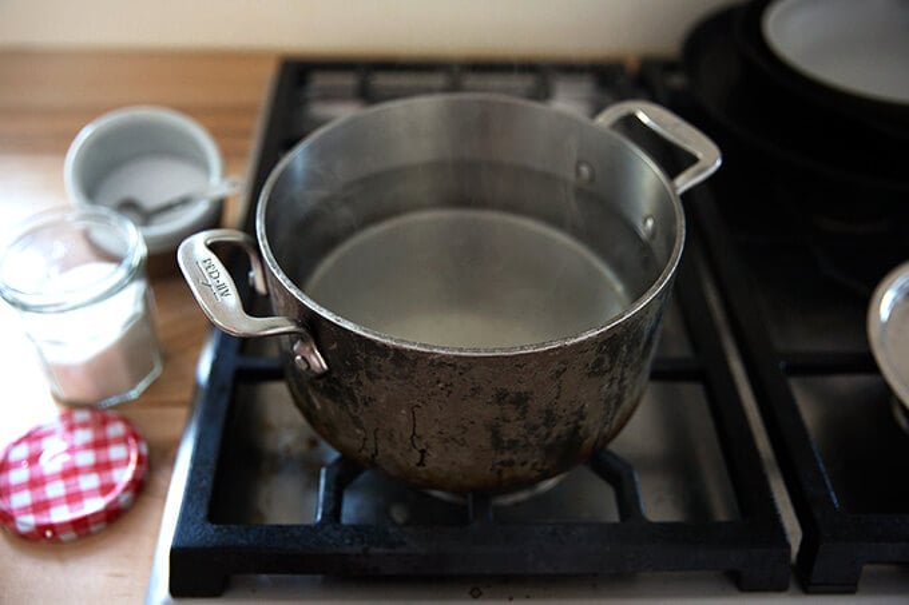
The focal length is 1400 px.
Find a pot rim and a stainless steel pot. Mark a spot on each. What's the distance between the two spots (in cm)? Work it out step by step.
Pot rim: at (448, 349), depth: about 67.1 cm
Stainless steel pot: at (463, 283), depth: about 89.4 cm
Difference in the image plane: about 3.5 cm
Depth difference = 89.4 - 67.1 = 22.3 cm
Total distance = sqrt(difference in the image plane^2 + depth difference^2) = sqrt(3.5^2 + 22.3^2) = 22.6 cm
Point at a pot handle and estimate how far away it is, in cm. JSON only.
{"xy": [229, 298], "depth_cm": 70.5}
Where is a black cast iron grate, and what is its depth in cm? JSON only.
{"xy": [480, 525], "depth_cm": 74.5}
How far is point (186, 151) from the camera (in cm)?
95.5
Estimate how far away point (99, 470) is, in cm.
79.3
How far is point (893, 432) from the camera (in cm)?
84.7
